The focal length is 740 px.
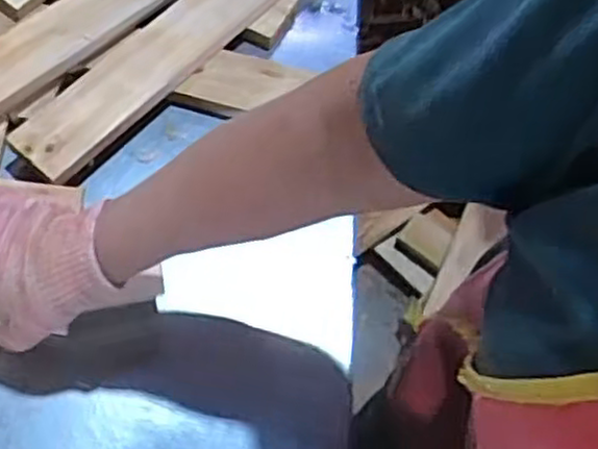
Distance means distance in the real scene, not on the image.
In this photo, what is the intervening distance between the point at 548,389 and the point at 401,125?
0.129m

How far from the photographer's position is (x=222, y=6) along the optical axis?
0.787m

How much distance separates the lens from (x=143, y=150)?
2.418ft

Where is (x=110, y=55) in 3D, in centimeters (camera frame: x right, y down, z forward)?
(-19.1, -17.2, 72.2)

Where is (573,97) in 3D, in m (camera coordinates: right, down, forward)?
(0.101, -0.050, 0.299)

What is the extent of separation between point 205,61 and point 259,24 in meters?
0.085

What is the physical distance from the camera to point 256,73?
0.768m

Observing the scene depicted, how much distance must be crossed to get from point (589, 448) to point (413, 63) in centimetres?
17.4

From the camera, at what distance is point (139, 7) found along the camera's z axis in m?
0.756

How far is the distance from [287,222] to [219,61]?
1.137 feet

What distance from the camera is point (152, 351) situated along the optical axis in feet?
2.121

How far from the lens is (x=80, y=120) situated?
26.77 inches

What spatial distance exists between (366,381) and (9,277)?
114.4 cm

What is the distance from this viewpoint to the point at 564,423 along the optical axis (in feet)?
1.019

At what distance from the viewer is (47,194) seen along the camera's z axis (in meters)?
0.642

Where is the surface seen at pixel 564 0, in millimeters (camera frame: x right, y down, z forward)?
(98, -86, 293)

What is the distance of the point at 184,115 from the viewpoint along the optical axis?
751 mm
